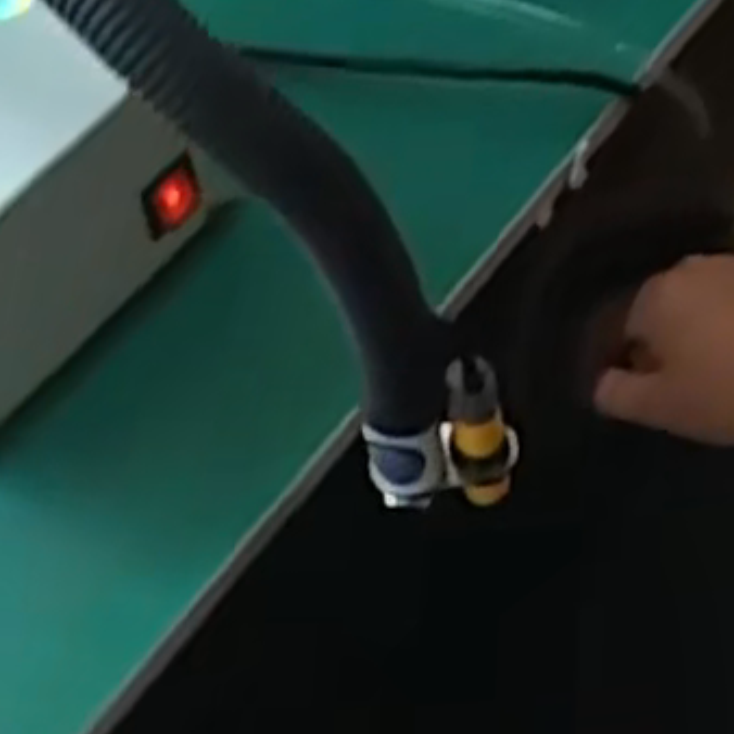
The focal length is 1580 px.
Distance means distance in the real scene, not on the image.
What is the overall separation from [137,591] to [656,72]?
311mm

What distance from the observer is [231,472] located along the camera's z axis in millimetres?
629

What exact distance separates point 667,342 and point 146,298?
10.76 inches

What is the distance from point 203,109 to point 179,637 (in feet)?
0.713

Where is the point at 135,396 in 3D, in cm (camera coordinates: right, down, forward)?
(-9.1, 1.1, 61.8)

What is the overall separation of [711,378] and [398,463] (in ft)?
0.826

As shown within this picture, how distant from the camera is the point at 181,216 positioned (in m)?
0.602

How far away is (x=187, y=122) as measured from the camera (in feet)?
1.456

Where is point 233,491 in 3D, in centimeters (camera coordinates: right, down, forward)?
(-5.3, 5.0, 63.0)

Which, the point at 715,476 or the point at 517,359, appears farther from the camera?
the point at 517,359

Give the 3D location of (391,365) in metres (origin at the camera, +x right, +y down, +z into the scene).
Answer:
(0.008, 0.000, 0.525)

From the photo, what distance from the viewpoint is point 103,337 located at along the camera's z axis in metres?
0.615

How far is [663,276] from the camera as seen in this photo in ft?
2.517

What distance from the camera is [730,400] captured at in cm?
74.3

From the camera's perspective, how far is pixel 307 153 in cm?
46.4

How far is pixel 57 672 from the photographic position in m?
0.624

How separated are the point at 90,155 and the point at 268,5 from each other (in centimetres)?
14.9

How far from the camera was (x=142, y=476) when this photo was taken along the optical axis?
620 mm

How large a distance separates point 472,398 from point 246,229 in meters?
0.127
